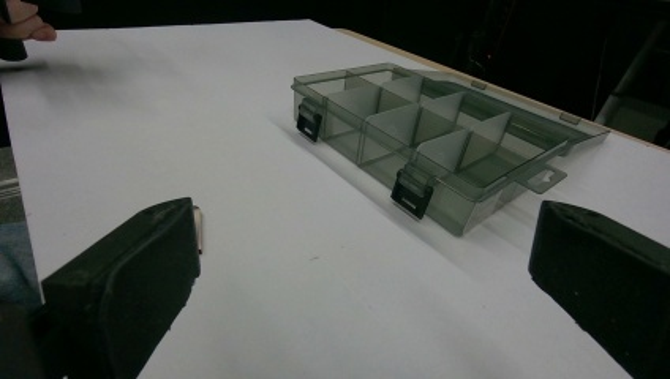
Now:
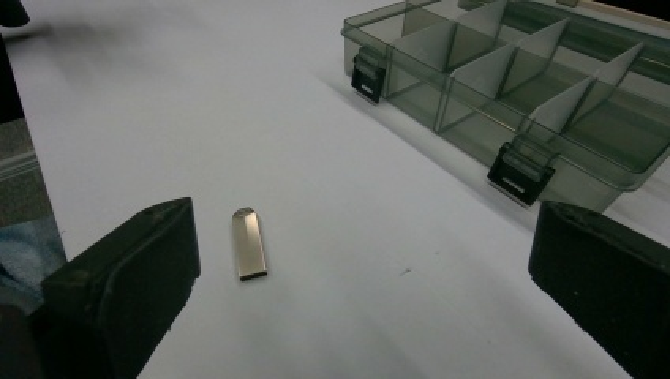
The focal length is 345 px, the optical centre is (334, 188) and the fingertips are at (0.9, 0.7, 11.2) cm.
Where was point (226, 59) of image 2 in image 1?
[194, 100]
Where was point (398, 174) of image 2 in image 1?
[323, 193]
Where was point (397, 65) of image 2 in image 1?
[331, 113]
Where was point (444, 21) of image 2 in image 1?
[371, 85]
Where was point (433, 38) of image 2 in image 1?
[362, 97]
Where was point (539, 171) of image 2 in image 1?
[421, 188]
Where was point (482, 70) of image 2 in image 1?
[393, 120]
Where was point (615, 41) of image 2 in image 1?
[495, 111]
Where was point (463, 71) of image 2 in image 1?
[376, 118]
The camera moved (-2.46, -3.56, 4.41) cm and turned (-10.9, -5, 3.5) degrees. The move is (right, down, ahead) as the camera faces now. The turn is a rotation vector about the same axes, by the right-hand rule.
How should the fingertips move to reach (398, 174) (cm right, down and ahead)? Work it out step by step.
Match in image 1: (323, 193)
Lens distortion: small
With the camera's turn undone = (323, 193) rotated by (10.9, 5, -3.5) degrees = (352, 126)
Disparity in y = 126 - 174 = -48 px
Pixels from centre = 126 - 188 = -62 px
Depth = (focal length · move down - pixels from centre · move ahead) / disparity = (345 · (-3.56) - (-62) · 4.41) / (-48) = (-1228.2 - (-273.42)) / (-48) = -954.78 / (-48) = 19.9 cm
Right of the camera = (x - centre x) · depth / focal length = (398 - 334) · 19.9 / 345 = 3.7 cm
Down from the camera = (y - centre y) · depth / focal length = (174 - 188) · 19.9 / 345 = -0.8 cm
From the fingertips = (right, down, depth) - fingertips = (3.7, -0.8, 19.9) - (0.9, 0.7, 11.2) = (2.8, -1.5, 8.7) cm
Is that point where the fingertips would close? no
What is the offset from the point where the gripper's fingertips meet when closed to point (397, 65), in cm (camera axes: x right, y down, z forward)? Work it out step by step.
Match in image 1: (331, 113)
Lens distortion: small
With the camera's turn undone = (331, 113) rotated by (10.9, 5, -3.5) degrees = (355, 39)
Disparity in x = 355 - 397 = -42 px
Pixels from centre = 355 - 334 = 21 px
Depth = (focal length · move right - pixels from centre · move ahead) / disparity = (345 · (-2.46) - 21 · 4.41) / (-42) = (-848.7 - 92.61) / (-42) = -941.31 / (-42) = 22.4 cm
Right of the camera = (x - centre x) · depth / focal length = (397 - 334) · 22.4 / 345 = 4.1 cm
Down from the camera = (y - centre y) · depth / focal length = (65 - 188) · 22.4 / 345 = -8.0 cm
From the fingertips = (right, down, depth) - fingertips = (4.1, -8.0, 22.4) - (0.9, 0.7, 11.2) = (3.2, -8.7, 11.2) cm
Is that point where the fingertips would close? no
